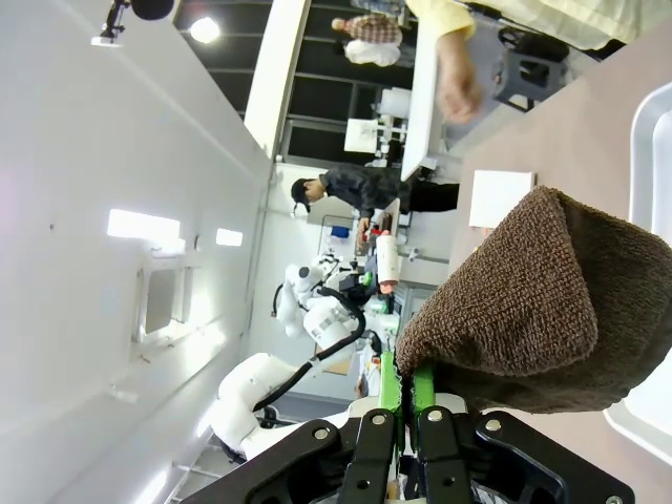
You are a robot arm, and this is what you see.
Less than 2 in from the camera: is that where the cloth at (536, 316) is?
Nope
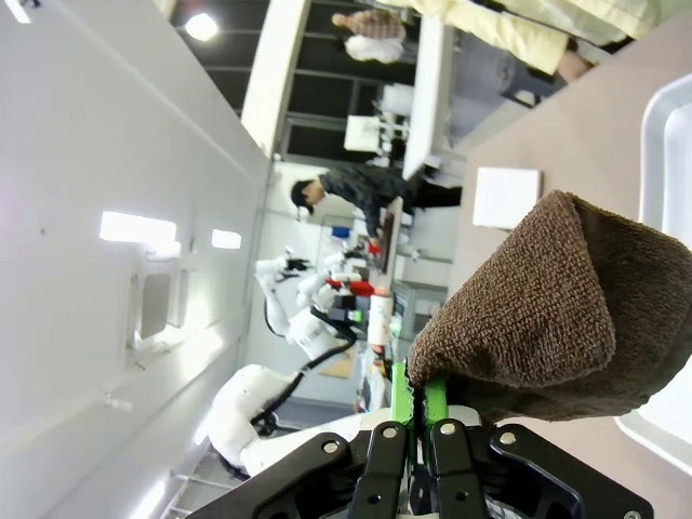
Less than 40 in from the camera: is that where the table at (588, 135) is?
Yep
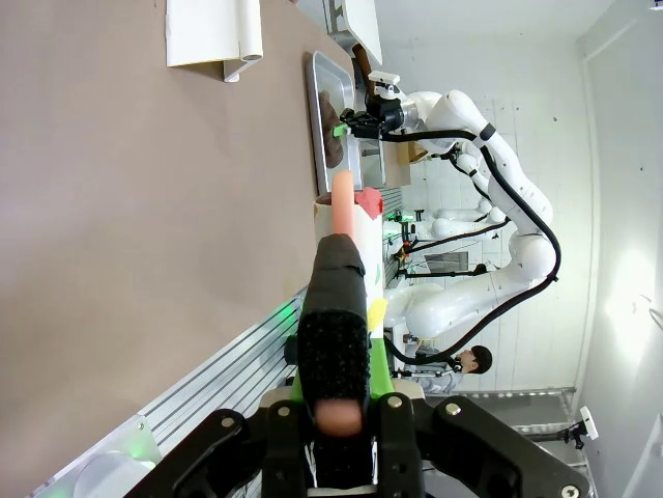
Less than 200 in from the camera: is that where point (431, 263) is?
Yep
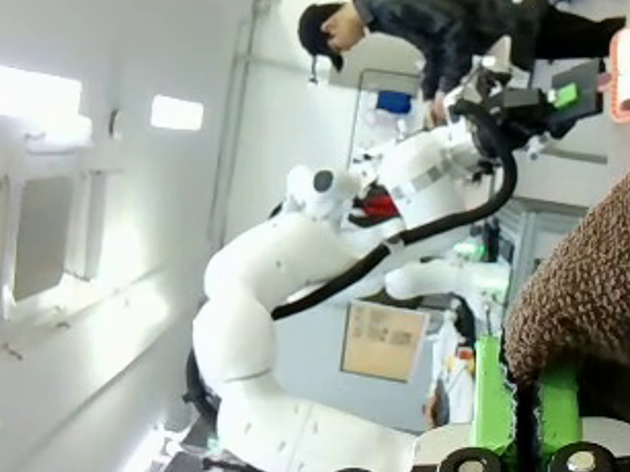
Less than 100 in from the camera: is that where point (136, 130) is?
Nope
